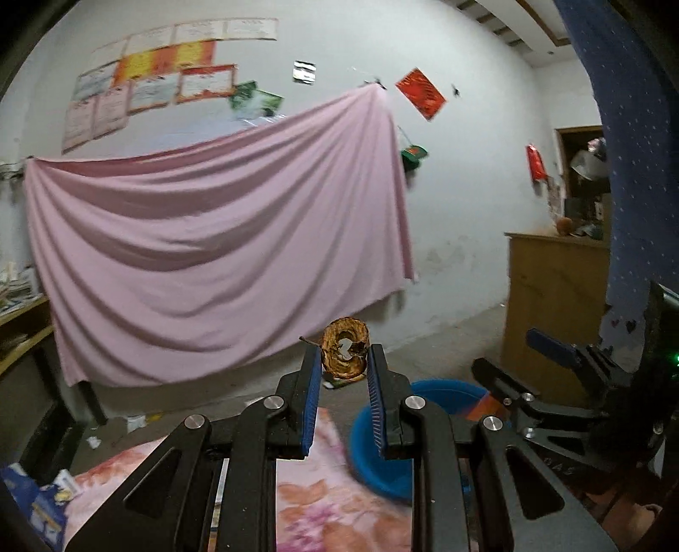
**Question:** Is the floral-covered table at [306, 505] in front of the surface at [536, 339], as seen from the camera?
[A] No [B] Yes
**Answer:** A

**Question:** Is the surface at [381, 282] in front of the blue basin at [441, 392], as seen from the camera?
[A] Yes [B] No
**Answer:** B

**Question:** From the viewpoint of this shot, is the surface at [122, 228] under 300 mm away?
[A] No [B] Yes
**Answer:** A

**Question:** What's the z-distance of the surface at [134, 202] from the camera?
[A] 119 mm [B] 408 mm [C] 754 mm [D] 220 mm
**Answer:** C

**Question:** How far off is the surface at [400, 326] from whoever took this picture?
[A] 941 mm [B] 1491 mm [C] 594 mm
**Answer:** B

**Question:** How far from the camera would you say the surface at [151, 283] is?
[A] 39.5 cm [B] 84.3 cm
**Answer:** B

